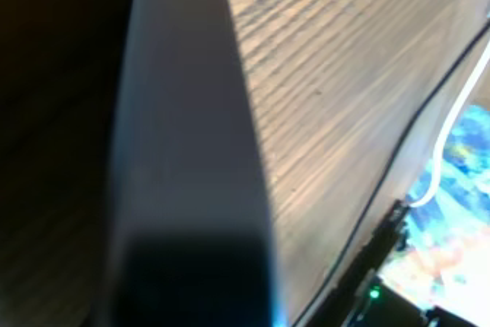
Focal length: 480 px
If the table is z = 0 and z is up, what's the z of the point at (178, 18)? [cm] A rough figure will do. about 2 cm
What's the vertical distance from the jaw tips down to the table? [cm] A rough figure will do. about 2 cm
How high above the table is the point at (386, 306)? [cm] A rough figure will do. about 5 cm
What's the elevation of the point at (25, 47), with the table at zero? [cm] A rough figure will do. about 0 cm
